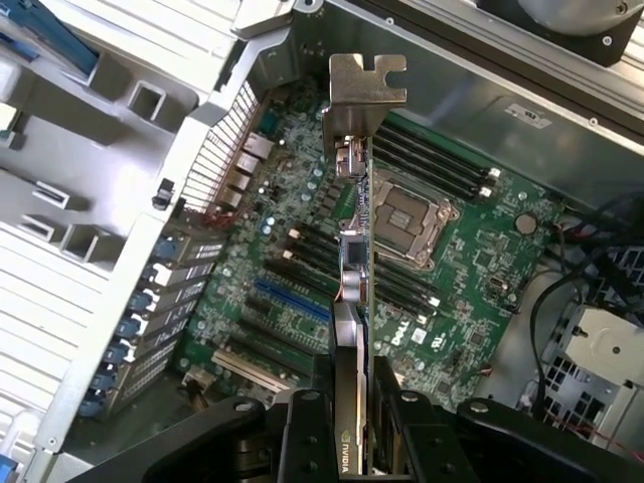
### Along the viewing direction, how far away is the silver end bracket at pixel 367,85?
13.4 cm

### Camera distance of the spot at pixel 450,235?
38.8 cm

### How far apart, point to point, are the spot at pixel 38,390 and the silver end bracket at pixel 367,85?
47.0 cm

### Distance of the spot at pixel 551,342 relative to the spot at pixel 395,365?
16.0 cm

